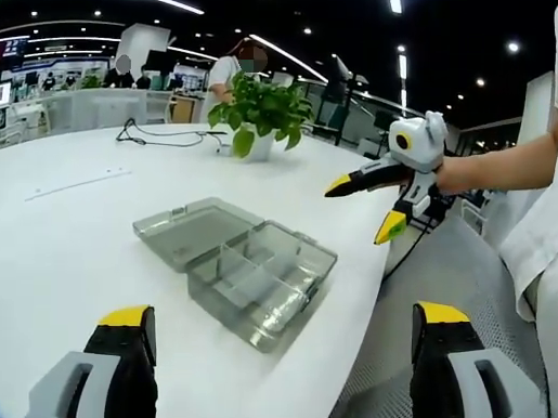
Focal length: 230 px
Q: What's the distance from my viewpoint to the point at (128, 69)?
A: 258.0 centimetres
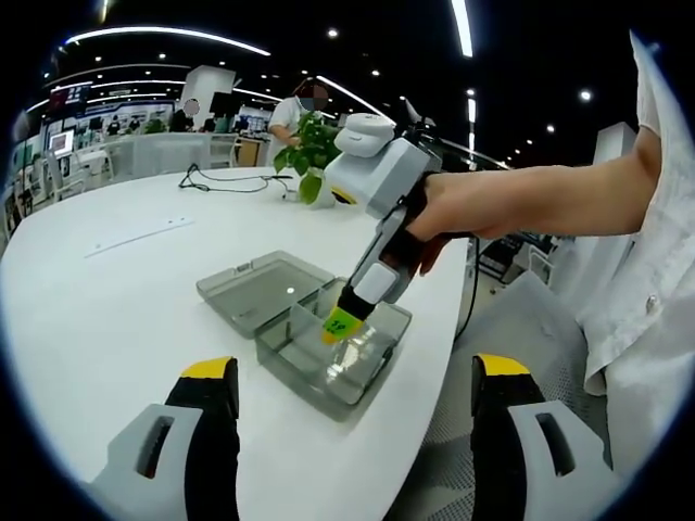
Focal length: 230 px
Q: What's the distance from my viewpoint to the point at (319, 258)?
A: 44.4 centimetres
